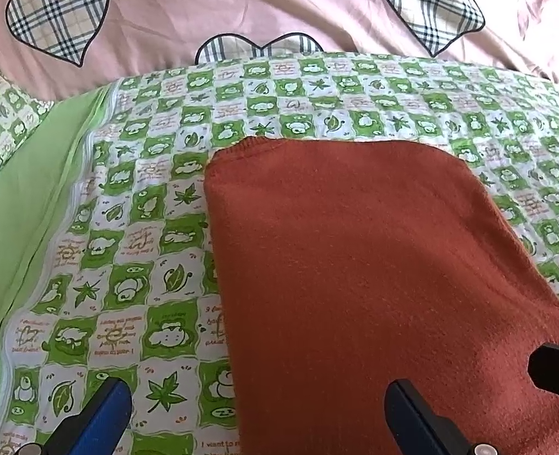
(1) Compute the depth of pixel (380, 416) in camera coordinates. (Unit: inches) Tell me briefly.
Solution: Pixel (380, 416) is at a depth of 5.6 in.
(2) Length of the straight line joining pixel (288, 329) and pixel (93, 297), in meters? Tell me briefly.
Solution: The Euclidean distance from pixel (288, 329) to pixel (93, 297) measures 0.173 m.
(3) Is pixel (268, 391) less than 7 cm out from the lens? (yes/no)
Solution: no
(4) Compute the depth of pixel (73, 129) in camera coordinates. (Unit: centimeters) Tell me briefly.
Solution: The camera sees pixel (73, 129) at a depth of 44.5 cm.
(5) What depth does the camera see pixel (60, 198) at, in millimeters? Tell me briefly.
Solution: Along the camera's viewing axis, pixel (60, 198) is 344 mm out.
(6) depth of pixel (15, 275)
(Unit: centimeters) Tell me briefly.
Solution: Measured from the camera, pixel (15, 275) is 26.9 cm away.
